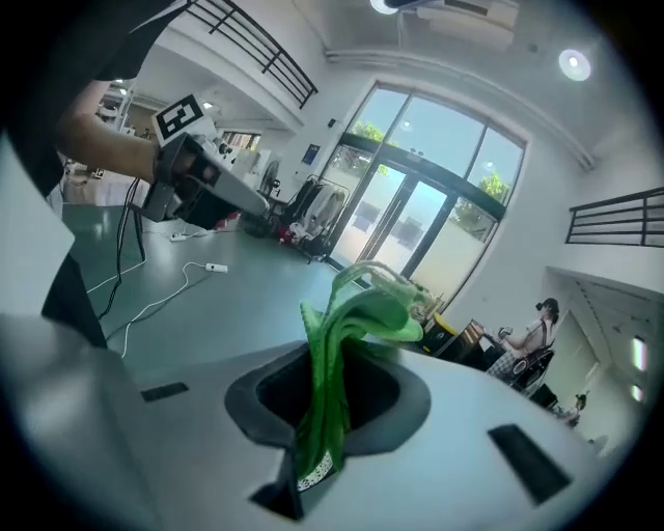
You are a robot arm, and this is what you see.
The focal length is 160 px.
Input: Which has the larger distance to the camera, the surface at (287,300) or the surface at (398,137)?
A: the surface at (287,300)
B: the surface at (398,137)
Output: B: the surface at (398,137)
Input: how far between the surface at (311,276) and the surface at (398,137)
A: 4.1 feet
B: 16.0 feet
C: 10.2 feet
D: 6.5 feet
Output: C: 10.2 feet
Input: How far is the surface at (393,122) from me, looking through this camera?
A: 7.7 feet
B: 1.8 feet
C: 4.8 feet
D: 3.0 feet
Output: A: 7.7 feet
Input: the surface at (311,276) further than 10 feet from cam
A: No
B: Yes
Output: A: No
Input: Which is at less depth: the surface at (449,171) or the surface at (189,227)?
A: the surface at (189,227)
B: the surface at (449,171)
Output: A: the surface at (189,227)
Input: What's the depth of the surface at (412,138) in this frame?
A: 14.9 feet
B: 3.8 feet
C: 7.6 feet
Output: C: 7.6 feet
